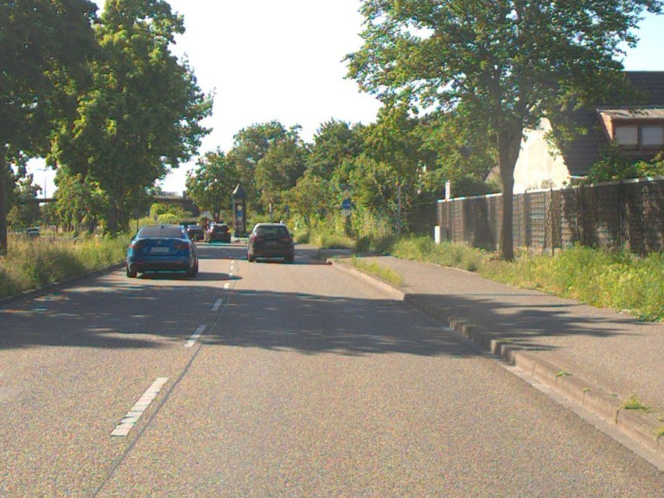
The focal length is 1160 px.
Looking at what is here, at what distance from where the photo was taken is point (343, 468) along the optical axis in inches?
289

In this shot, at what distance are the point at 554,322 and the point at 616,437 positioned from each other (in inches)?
304

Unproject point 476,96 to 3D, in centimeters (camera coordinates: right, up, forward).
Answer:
(413, 416, 3309)

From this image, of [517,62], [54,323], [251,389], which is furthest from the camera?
[517,62]

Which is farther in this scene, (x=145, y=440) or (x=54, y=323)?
(x=54, y=323)

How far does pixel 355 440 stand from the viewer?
27.5 feet

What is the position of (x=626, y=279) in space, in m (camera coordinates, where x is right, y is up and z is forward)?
(4.50, -0.44, 17.73)

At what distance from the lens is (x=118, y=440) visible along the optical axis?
8148 millimetres

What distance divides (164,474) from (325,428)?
186cm

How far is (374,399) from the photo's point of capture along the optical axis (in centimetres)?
1031

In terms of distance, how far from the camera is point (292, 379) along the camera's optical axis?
11478 millimetres

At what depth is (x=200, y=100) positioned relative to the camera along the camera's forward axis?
70938 millimetres

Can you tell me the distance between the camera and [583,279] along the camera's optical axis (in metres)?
20.0

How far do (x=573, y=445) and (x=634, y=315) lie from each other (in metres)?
8.77

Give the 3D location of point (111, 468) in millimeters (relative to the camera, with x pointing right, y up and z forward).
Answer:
(-1374, -1308, 7285)

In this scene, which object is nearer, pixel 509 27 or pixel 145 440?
pixel 145 440

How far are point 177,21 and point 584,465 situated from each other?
5438 centimetres

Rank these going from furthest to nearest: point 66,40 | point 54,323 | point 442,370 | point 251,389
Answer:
1. point 66,40
2. point 54,323
3. point 442,370
4. point 251,389

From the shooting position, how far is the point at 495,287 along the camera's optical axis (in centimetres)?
2388

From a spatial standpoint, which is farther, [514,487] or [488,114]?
[488,114]

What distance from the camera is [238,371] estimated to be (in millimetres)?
12157

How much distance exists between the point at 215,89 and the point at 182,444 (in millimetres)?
66582

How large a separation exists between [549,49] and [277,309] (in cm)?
1185
